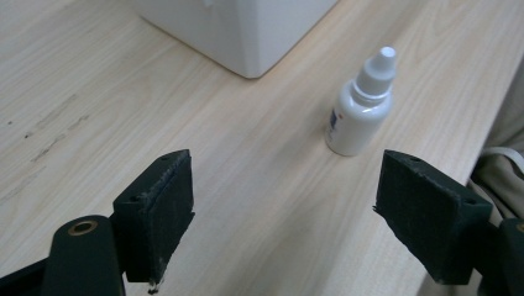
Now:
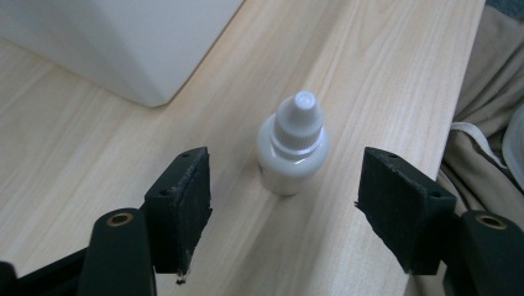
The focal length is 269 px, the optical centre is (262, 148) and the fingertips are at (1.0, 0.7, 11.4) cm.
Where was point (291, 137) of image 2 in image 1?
[371, 81]
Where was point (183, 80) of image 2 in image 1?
[275, 61]
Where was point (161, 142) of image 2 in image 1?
[249, 105]
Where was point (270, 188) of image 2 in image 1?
[332, 147]
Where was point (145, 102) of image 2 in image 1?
[244, 73]
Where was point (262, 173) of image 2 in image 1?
[333, 128]
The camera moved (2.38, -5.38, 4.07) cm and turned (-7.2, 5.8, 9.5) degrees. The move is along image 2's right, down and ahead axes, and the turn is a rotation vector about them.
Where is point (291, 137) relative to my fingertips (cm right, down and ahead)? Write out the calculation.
In image 1: (371, 81)
Lens distortion: small
Corrected for the turn = (371, 81) rotated by (7.2, -5.8, -9.5) degrees = (329, 31)
Parallax in y = 31 - 137 = -106 px
Pixels from centre = 31 - 148 = -117 px
Depth = (focal length · move down - pixels from centre · move ahead) / parallax = (269 · (-5.38) - (-117) · 4.07) / (-106) = (-1447.22 - (-476.19)) / (-106) = -971.03 / (-106) = 9.2 cm
Right of the camera = (x - centre x) · depth / focal length = (291 - 262) · 9.2 / 269 = 1.0 cm
Down from the camera = (y - centre y) · depth / focal length = (137 - 148) · 9.2 / 269 = -0.4 cm
Offset = (right, down, depth) - fingertips = (1.0, -0.4, 9.2) - (1.0, 0.7, 11.4) = (0.0, -1.1, -2.2) cm
Between the fingers? maybe
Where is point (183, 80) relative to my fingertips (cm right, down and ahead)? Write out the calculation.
In image 1: (275, 61)
Lens distortion: small
Corrected for the turn = (275, 61) rotated by (7.2, -5.8, -9.5) degrees = (230, 23)
Parallax in y = 23 - 80 = -57 px
Pixels from centre = 23 - 148 = -125 px
Depth = (focal length · move down - pixels from centre · move ahead) / parallax = (269 · (-5.38) - (-125) · 4.07) / (-57) = (-1447.22 - (-508.75)) / (-57) = -938.47 / (-57) = 16.5 cm
Right of the camera = (x - centre x) · depth / focal length = (183 - 262) · 16.5 / 269 = -4.8 cm
Down from the camera = (y - centre y) · depth / focal length = (80 - 148) · 16.5 / 269 = -4.2 cm
Offset = (right, down, depth) - fingertips = (-4.8, -4.2, 16.5) - (1.0, 0.7, 11.4) = (-5.8, -4.9, 5.1) cm
Between the fingers? no
